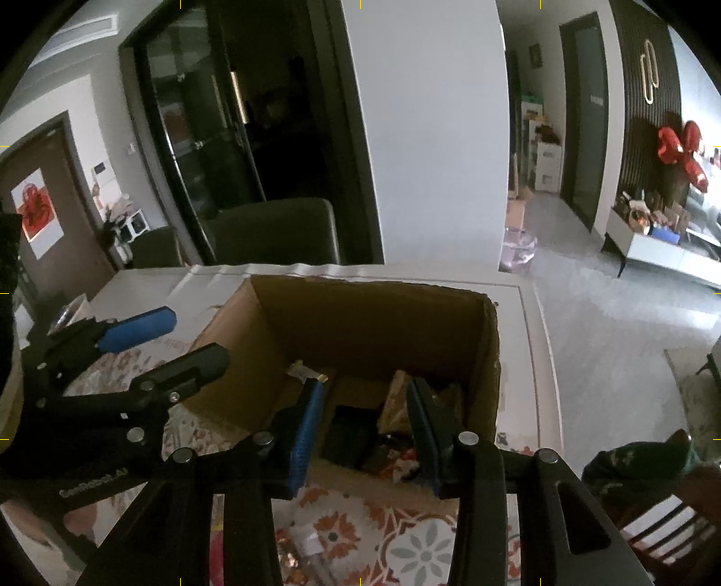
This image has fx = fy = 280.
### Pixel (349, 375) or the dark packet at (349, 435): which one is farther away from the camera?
pixel (349, 375)

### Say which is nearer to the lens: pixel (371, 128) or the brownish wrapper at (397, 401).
brownish wrapper at (397, 401)

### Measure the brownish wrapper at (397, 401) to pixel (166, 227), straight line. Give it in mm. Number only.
875

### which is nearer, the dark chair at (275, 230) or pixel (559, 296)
dark chair at (275, 230)

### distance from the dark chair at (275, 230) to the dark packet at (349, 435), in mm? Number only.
493

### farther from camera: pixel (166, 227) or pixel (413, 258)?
pixel (413, 258)

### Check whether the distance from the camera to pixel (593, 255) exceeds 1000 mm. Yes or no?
Yes.

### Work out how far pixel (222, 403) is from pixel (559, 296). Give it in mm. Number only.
1736

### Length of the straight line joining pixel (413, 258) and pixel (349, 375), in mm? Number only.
1144

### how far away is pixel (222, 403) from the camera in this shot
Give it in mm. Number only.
238

